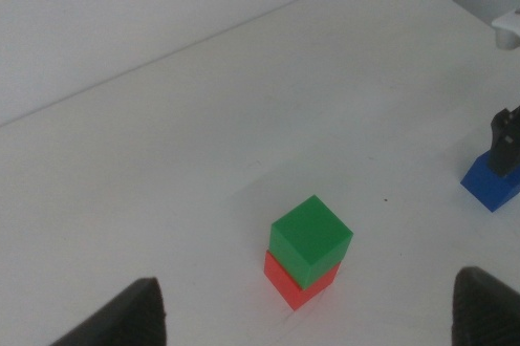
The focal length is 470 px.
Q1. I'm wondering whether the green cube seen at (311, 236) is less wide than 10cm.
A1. yes

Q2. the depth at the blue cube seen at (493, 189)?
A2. It's 53.7cm away.

